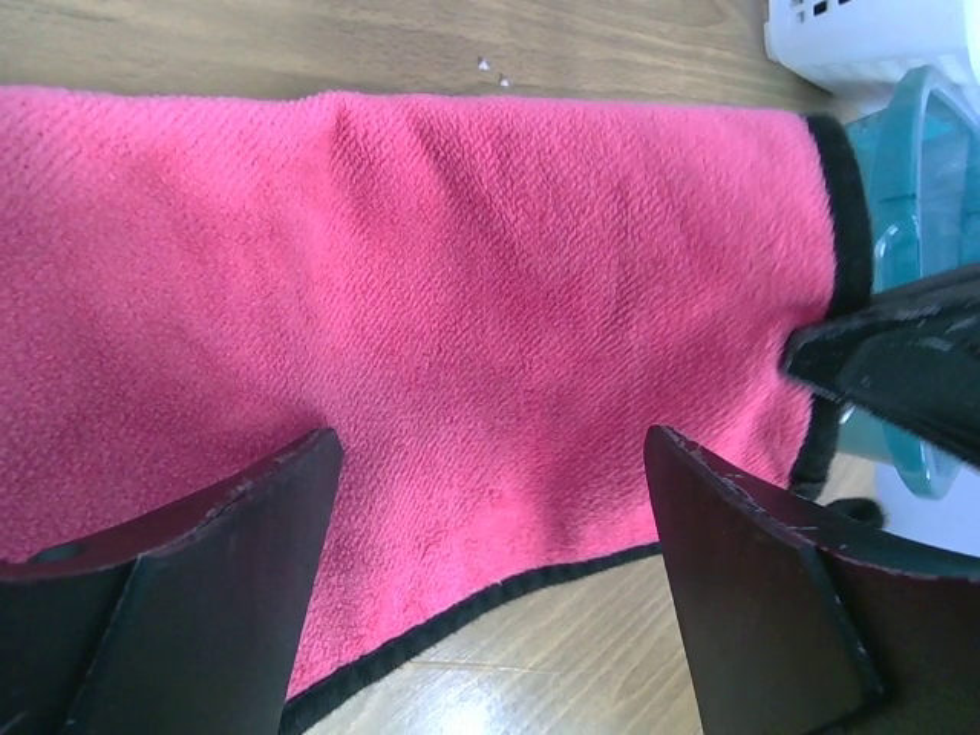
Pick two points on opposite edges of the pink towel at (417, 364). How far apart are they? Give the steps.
True size ≈ 13.7 cm
Edge pixels: (414, 625), (422, 97)
Size in the image = sqrt((422 - 414)^2 + (625 - 97)^2) = 528 px
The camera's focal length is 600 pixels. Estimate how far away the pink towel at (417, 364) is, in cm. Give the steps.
Distance = focal length * true size / size in the image = 600 * 13.7 / 528 = 15.6 cm
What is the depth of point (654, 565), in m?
0.278
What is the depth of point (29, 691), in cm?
5.6
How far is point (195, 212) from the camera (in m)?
0.125
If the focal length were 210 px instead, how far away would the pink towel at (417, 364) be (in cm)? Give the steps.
Distance = focal length * true size / size in the image = 210 * 13.7 / 528 = 5.4 cm
